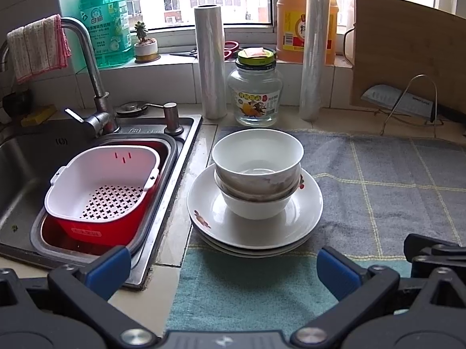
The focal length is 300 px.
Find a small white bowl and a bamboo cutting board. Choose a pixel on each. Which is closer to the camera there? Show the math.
Small white bowl: pixel (250, 210), depth: about 36.8 cm
Bamboo cutting board: pixel (403, 39), depth: about 50.0 cm
Depths: 36.8 < 50.0
Closer: small white bowl
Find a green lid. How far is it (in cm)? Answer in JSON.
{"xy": [254, 57], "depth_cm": 54.0}
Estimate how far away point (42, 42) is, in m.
0.45
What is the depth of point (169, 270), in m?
0.37
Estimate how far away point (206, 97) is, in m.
0.64
